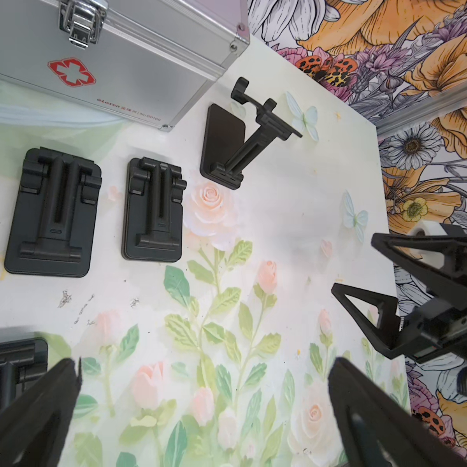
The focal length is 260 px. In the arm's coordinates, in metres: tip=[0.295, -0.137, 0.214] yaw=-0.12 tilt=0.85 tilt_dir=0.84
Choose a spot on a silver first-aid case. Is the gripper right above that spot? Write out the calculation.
Silver first-aid case: at (127, 57)
Spot straight below the gripper: (94, 314)
Gap right in the image ≈ -0.004 m
Gap up in the image ≈ 0.215 m
Image right, in the arm's axes = (cos(yaw), sin(yaw)) = (cos(-0.12), sin(-0.12)) = (0.993, -0.120)
Image up, in the arm's axes = (-sin(yaw), cos(yaw)) = (0.120, 0.993)
Move = gap right · image right + gap up · image up = -0.004 · (0.993, -0.120) + 0.215 · (0.120, 0.993) = (0.022, 0.214) m
Goal = tip + move = (0.295, -0.137) + (0.022, 0.214) = (0.317, 0.077) m
Distance to move = √(0.022² + 0.214²) = 0.215 m
Lined up (within 0.02 m)? 0.215 ≥ 0.02, so no
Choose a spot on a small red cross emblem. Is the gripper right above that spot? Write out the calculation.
Small red cross emblem: at (70, 70)
Spot straight below the gripper: (94, 314)
Gap right in the image ≈ -0.045 m
Gap up in the image ≈ 0.214 m
Image right, in the arm's axes = (cos(yaw), sin(yaw)) = (cos(-0.12), sin(-0.12)) = (0.993, -0.120)
Image up, in the arm's axes = (-sin(yaw), cos(yaw)) = (0.120, 0.993)
Move = gap right · image right + gap up · image up = -0.045 · (0.993, -0.120) + 0.214 · (0.120, 0.993) = (-0.019, 0.218) m
Goal = tip + move = (0.295, -0.137) + (-0.019, 0.218) = (0.276, 0.081) m
Distance to move = √((-0.019)² + 0.218²) = 0.219 m
Lined up (within 0.02 m)? 0.219 ≥ 0.02, so no
